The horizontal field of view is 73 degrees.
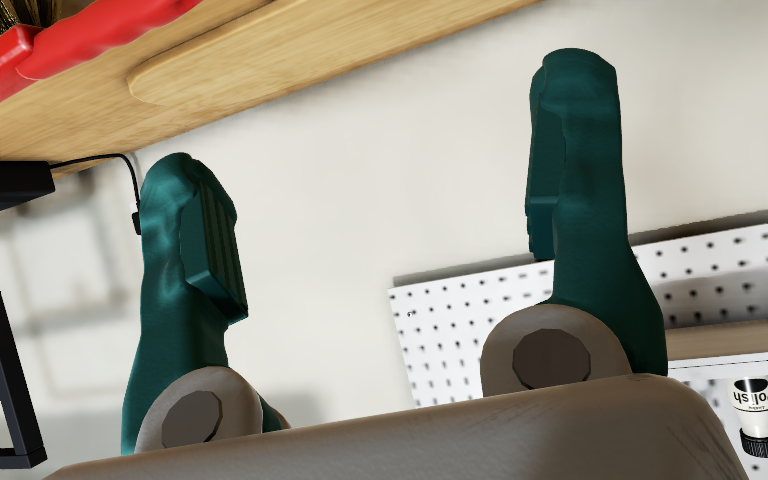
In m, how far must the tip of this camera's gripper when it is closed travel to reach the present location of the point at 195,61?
0.446

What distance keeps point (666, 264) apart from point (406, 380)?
373 millimetres

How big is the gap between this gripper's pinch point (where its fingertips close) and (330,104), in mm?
635

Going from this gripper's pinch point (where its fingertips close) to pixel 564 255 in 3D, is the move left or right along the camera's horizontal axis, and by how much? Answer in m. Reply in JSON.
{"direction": "right", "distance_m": 0.031}

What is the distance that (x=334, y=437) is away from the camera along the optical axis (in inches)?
2.00

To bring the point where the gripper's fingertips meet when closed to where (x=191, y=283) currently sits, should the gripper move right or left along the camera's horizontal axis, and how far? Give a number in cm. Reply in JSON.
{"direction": "left", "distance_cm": 3.2}

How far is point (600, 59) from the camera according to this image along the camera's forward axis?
0.099 meters

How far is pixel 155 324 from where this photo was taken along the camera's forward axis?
3.58 inches

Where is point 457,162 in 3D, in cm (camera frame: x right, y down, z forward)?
(9.6, -10.1, 67.3)

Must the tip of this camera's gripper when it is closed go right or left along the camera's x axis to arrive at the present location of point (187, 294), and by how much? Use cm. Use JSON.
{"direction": "left", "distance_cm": 3.2}

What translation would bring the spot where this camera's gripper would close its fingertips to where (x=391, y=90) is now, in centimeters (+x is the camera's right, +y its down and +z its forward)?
(1.4, -17.7, 57.2)

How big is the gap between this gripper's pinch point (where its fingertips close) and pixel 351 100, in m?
0.620

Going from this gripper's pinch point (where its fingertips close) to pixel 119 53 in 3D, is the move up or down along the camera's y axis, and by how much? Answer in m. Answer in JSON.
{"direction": "up", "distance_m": 0.146}

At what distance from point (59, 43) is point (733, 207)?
2.071 feet

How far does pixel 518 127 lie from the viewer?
0.638 m

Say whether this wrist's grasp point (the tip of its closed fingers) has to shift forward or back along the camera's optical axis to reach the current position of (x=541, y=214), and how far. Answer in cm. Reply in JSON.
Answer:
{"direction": "back", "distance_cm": 3.5}

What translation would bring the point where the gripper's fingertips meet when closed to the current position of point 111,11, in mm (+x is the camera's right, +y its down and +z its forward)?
(-134, -92, 140)

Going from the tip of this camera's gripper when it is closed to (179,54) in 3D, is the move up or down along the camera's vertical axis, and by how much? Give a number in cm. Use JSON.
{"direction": "up", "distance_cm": 14.9}

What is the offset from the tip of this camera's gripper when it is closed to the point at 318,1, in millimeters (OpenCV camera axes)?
(-51, -176, 312)

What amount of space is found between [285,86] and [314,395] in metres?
0.464
